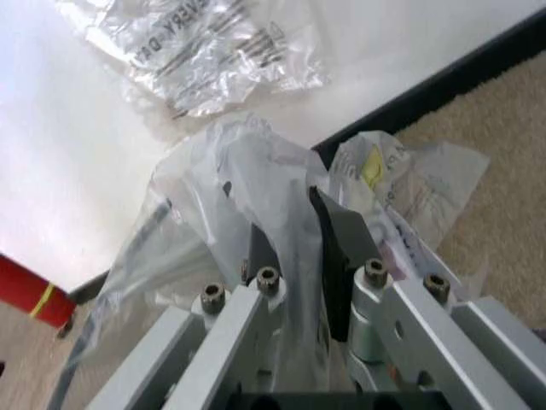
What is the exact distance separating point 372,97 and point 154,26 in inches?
13.27

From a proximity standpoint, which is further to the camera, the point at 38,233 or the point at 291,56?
the point at 38,233

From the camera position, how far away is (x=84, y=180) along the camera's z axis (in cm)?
58.1

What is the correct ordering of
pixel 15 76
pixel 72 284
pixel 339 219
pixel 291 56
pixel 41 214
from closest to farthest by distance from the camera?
pixel 339 219
pixel 291 56
pixel 15 76
pixel 41 214
pixel 72 284

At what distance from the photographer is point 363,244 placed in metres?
0.104

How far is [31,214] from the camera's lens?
25.60 inches

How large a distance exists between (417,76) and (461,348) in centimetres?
45.2

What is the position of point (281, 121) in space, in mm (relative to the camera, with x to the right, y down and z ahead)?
(19, -113, 490)

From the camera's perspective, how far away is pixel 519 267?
1.009ft

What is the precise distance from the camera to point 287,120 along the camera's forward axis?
488mm

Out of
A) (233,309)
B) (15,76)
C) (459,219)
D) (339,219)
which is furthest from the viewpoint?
(15,76)

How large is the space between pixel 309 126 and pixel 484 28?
270 mm

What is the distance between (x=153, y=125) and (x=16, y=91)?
25.4 cm

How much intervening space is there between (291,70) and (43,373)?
0.984 m

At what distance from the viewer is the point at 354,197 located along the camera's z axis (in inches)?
15.14

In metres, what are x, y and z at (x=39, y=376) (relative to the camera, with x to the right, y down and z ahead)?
(-0.691, 0.378, 0.821)

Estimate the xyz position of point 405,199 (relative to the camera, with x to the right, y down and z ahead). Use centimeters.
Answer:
(19.6, -0.9, 40.0)

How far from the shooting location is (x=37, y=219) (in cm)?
66.0

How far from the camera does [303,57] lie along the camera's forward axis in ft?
0.977

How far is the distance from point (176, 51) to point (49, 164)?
15.17 inches

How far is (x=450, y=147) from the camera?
1.335ft

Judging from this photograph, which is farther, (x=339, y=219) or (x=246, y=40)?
(x=246, y=40)

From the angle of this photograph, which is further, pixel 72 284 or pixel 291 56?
pixel 72 284
